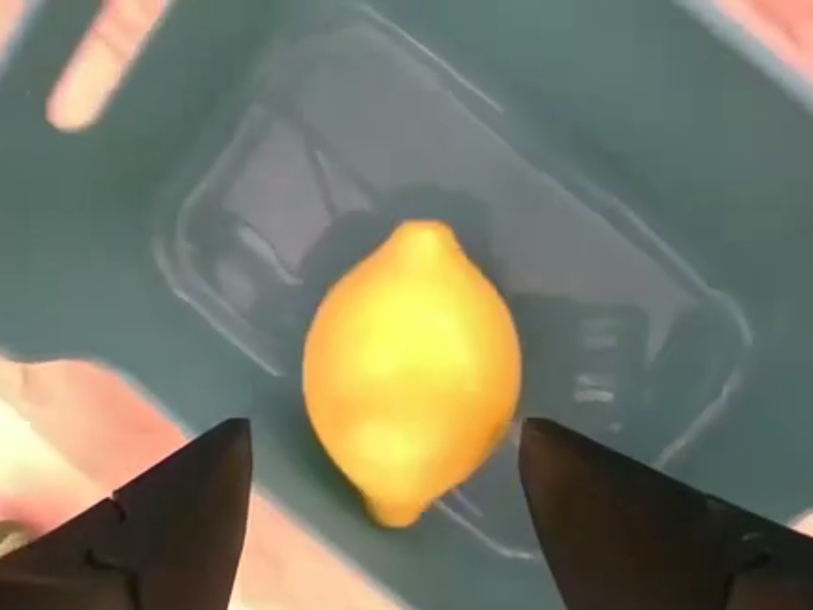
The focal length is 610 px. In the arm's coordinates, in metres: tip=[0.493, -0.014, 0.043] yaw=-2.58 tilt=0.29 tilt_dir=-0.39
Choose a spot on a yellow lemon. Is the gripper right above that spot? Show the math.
Yellow lemon: at (413, 373)
Going straight down, the gripper lands at: (396, 439)
Offset right in the image ≈ 0.002 m
Offset up in the image ≈ 0.013 m
Image right, in the arm's axes = (cos(yaw), sin(yaw)) = (cos(-2.58), sin(-2.58)) = (-0.846, -0.533)
Image up, in the arm's axes = (-sin(yaw), cos(yaw)) = (0.533, -0.846)
Move = offset right × image right + offset up × image up = 0.002 × (-0.846, -0.533) + 0.013 × (0.533, -0.846) = (0.005, -0.012) m
Goal = tip + move = (0.493, -0.014) + (0.005, -0.012) = (0.498, -0.026) m
Distance to move = √(0.005² + (-0.012)²) = 0.013 m
Lined up (within 0.02 m)? 0.013 < 0.02, so yes
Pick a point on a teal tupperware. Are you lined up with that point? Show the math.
Teal tupperware: at (693, 224)
Going straight down, the gripper lands at: (396, 439)
Offset right in the image ≈ 0.062 m
Offset up in the image ≈ 0.042 m
Image right, in the arm's axes = (cos(yaw), sin(yaw)) = (cos(-2.58), sin(-2.58)) = (-0.846, -0.533)
Image up, in the arm's axes = (-sin(yaw), cos(yaw)) = (0.533, -0.846)
Move = offset right × image right + offset up × image up = 0.062 × (-0.846, -0.533) + 0.042 × (0.533, -0.846) = (-0.030, -0.069) m
Goal = tip + move = (0.493, -0.014) + (-0.030, -0.069) = (0.463, -0.083) m
Distance to move = √((-0.030)² + (-0.069)²) = 0.075 m
Lined up (within 0.02 m)? 0.075 ≥ 0.02, so no
